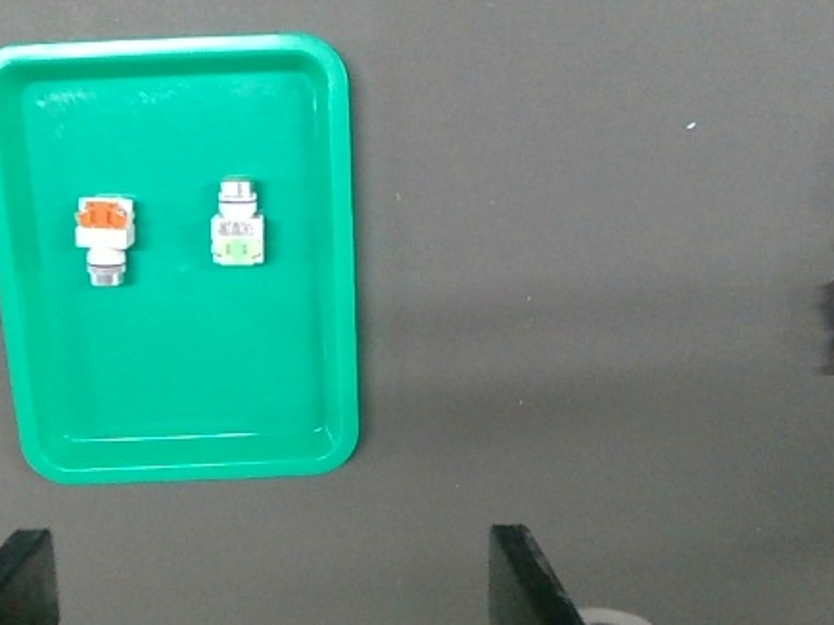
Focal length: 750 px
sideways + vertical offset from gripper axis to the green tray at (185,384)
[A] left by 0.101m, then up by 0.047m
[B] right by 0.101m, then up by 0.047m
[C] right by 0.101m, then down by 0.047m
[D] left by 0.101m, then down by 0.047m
D
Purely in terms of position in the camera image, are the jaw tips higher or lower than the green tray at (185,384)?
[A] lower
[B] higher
A
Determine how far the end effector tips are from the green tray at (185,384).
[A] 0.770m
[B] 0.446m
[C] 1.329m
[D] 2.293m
B
